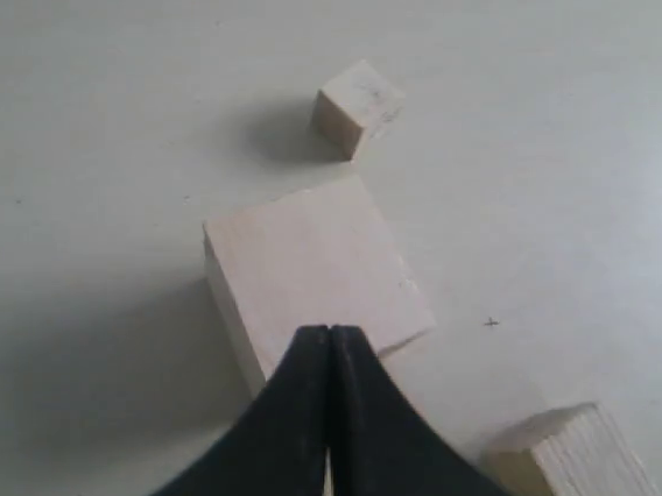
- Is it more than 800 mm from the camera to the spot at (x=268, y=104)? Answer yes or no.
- no
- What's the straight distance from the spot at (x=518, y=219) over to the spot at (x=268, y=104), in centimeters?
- approximately 18.3 cm
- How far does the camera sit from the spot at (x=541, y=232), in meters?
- approximately 0.381 m
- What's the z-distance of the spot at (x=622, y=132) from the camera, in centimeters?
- approximately 42.9 cm
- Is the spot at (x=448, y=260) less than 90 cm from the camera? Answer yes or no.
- yes
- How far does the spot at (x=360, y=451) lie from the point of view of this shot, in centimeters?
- approximately 7.5 cm
